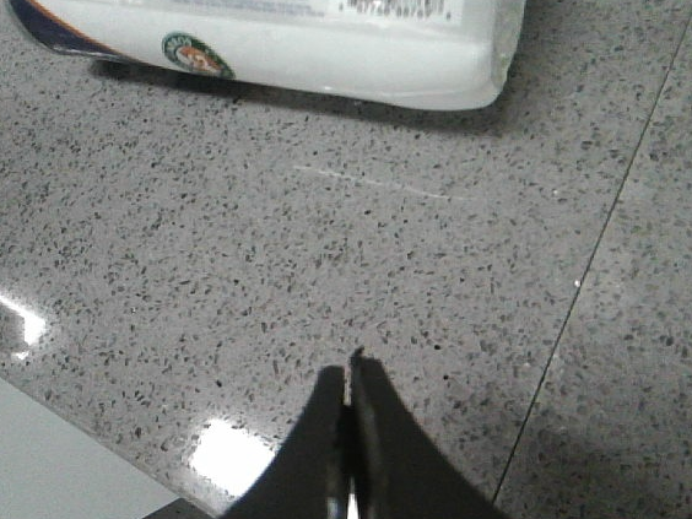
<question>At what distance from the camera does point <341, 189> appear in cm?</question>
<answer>24.3 centimeters</answer>
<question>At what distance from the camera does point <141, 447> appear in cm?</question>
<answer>22.3 centimeters</answer>
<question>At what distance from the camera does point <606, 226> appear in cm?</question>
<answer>21.1 centimeters</answer>
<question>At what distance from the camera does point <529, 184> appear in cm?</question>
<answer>22.3 centimeters</answer>
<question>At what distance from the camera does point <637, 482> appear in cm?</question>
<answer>18.0 centimeters</answer>
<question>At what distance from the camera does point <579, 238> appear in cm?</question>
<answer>21.2 centimeters</answer>
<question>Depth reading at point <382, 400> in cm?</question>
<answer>9.7 centimeters</answer>
